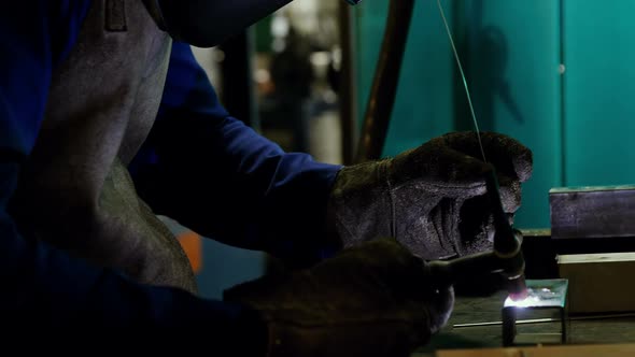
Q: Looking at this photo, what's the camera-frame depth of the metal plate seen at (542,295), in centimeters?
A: 176.6 cm.
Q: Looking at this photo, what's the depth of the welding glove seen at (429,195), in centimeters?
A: 187.6 cm.
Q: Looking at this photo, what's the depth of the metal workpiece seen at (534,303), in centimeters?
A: 174.3 cm.
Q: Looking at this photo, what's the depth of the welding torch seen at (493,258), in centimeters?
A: 161.0 cm.
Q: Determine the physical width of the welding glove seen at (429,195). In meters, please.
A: 0.145 m.
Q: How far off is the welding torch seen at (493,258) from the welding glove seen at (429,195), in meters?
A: 0.279 m.
